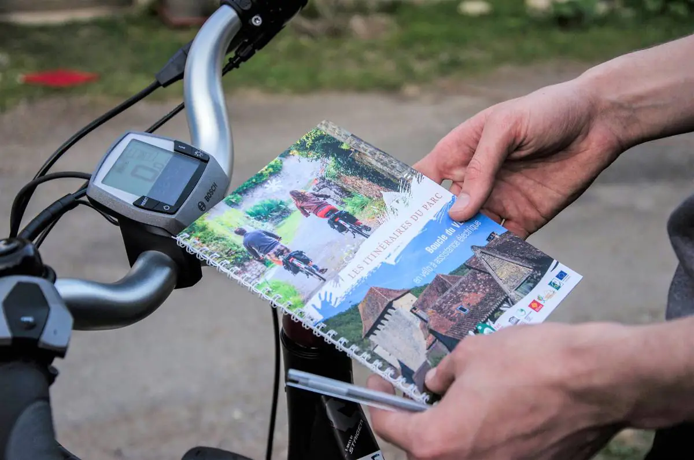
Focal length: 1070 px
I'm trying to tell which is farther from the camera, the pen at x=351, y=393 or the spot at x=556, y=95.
The spot at x=556, y=95 is further.
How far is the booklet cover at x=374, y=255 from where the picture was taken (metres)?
Approximately 0.646 metres.
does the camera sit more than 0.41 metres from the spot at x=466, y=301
yes
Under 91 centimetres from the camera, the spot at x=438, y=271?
yes
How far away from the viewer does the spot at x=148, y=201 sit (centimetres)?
Depth: 64.6 centimetres.
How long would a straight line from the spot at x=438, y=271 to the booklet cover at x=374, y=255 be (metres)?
They're about 0.040 metres apart.
